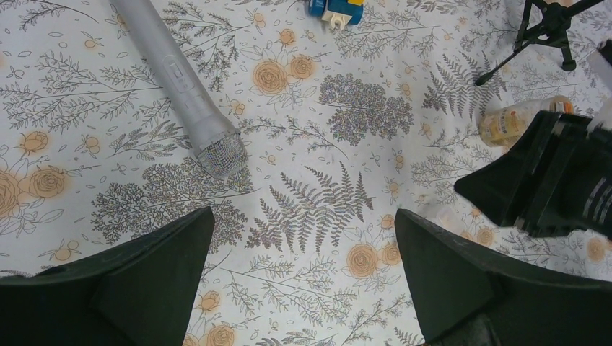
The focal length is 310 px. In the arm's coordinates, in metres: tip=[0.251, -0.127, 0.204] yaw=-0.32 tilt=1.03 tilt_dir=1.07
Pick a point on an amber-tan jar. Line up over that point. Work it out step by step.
Amber-tan jar: pixel (514, 120)
Going straight down, the gripper lands at: (251, 215)
Offset right in the image: about 0.315 m
Offset up in the image: about 0.120 m
Image right, in the arm's axes = (cos(yaw), sin(yaw)) = (cos(-0.32), sin(-0.32)) = (0.949, -0.315)
Image up, in the arm's axes = (-sin(yaw), cos(yaw)) = (0.315, 0.949)
Move = offset right * image right + offset up * image up = 0.315 * (0.949, -0.315) + 0.120 * (0.315, 0.949) = (0.337, 0.015) m
Target = tip + move = (0.251, -0.127) + (0.337, 0.015) = (0.588, -0.112) m
Distance to move = sqrt(0.337^2 + 0.015^2) = 0.337 m
Lined up to begin with (within 0.02 m)? 0.337 >= 0.02, so no
